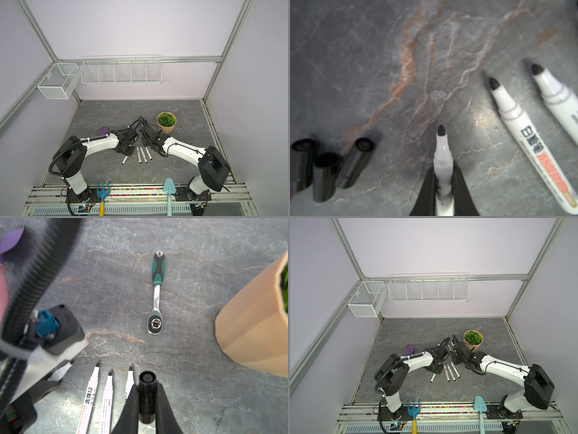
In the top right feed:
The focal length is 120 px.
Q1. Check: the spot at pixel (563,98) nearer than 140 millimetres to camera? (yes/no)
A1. Yes.

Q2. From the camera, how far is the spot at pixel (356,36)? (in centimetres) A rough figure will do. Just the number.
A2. 7

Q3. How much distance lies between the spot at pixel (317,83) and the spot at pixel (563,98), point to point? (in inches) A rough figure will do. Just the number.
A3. 6

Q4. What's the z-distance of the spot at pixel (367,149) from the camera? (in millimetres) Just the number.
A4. 86

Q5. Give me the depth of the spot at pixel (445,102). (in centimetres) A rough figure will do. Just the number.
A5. 8

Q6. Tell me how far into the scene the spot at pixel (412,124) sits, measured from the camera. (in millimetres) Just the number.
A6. 86

